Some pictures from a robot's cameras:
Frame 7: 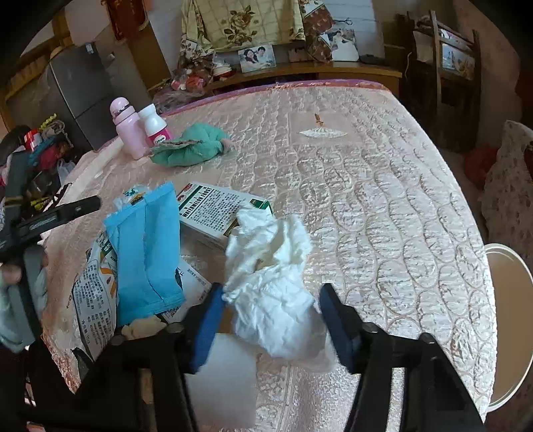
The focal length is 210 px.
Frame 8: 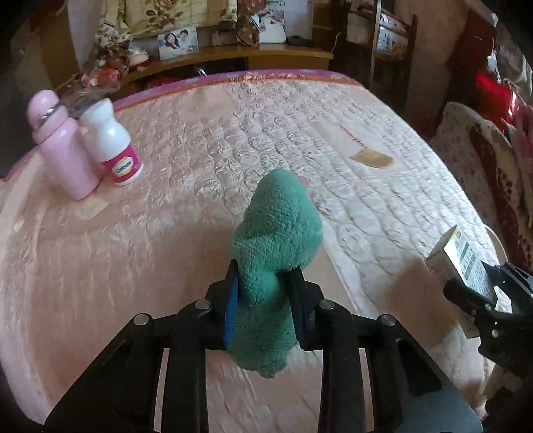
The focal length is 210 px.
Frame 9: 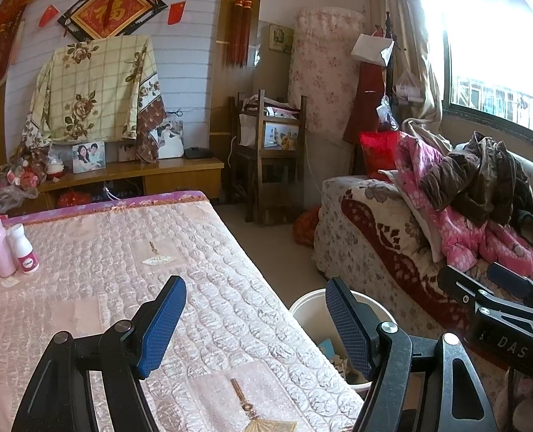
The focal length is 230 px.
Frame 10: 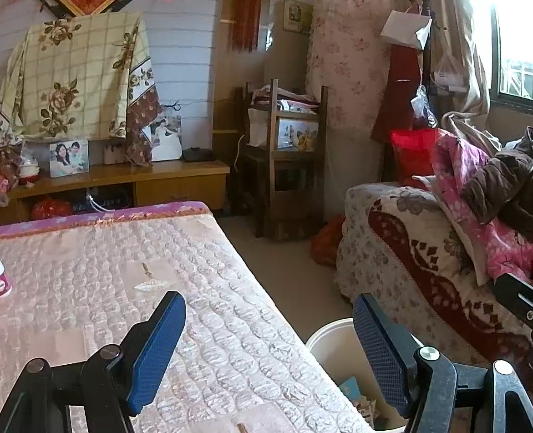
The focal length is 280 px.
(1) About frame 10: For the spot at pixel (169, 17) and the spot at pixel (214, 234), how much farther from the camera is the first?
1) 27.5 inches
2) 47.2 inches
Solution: 1) 27.5 inches
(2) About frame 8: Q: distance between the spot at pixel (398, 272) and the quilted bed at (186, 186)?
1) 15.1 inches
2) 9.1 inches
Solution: 2) 9.1 inches
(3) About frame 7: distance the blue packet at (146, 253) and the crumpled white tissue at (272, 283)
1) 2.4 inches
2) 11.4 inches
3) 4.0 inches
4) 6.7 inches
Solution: 3) 4.0 inches
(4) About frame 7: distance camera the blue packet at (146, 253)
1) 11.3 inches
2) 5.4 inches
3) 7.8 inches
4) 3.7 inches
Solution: 2) 5.4 inches
